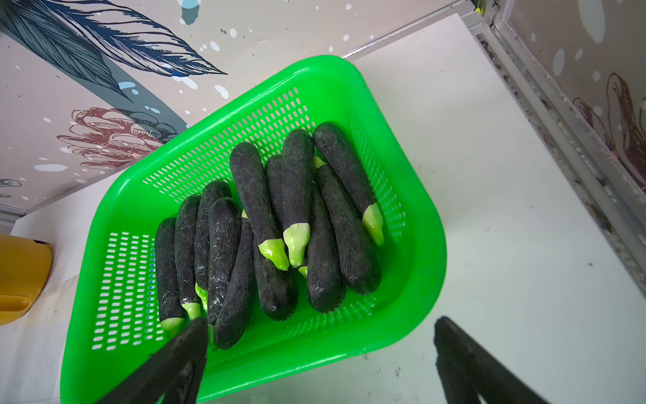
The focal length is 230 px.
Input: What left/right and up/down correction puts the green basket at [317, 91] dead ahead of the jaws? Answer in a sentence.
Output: Shift 0.7 centimeters to the left and 7.5 centimeters up.
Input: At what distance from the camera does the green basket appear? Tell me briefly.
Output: Roughly 26.6 centimeters from the viewpoint.
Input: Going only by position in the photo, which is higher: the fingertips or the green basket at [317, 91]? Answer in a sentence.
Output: The green basket at [317, 91] is higher in the photo.
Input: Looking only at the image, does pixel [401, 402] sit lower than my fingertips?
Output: Yes.
